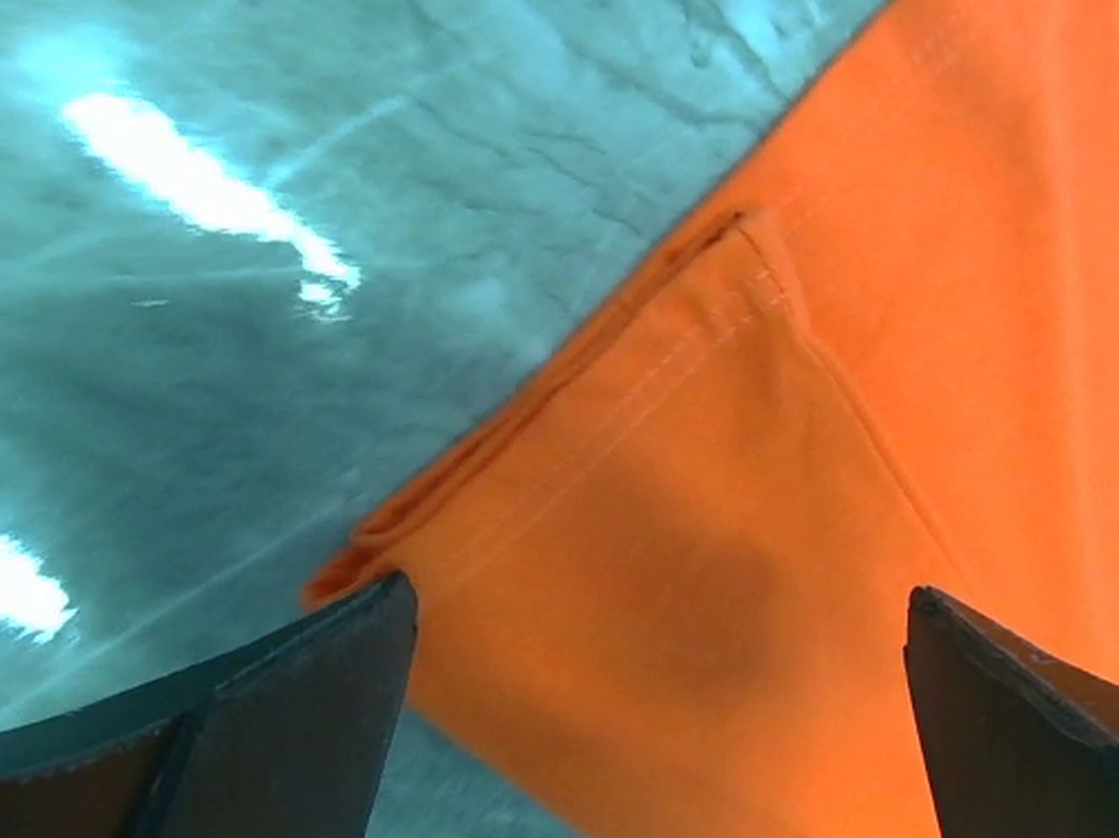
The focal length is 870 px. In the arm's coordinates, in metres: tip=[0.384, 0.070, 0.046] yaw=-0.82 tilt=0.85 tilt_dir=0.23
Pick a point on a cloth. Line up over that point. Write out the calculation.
Cloth: at (1033, 332)
Where the gripper would land: (586, 563)
Offset right in the image: about 0.123 m
Offset up in the image: about 0.048 m
Image right, in the arm's axes = (cos(yaw), sin(yaw)) = (cos(-0.82), sin(-0.82)) = (0.682, -0.731)
Image up, in the arm's axes = (-sin(yaw), cos(yaw)) = (0.731, 0.682)
Move = offset right * image right + offset up * image up = 0.123 * (0.682, -0.731) + 0.048 * (0.731, 0.682) = (0.119, -0.057) m
Target = tip + move = (0.384, 0.070) + (0.119, -0.057) = (0.503, 0.013) m
Distance to move = sqrt(0.119^2 + (-0.057)^2) = 0.132 m
Lined up to begin with (within 0.02 m)? 0.132 >= 0.02, so no
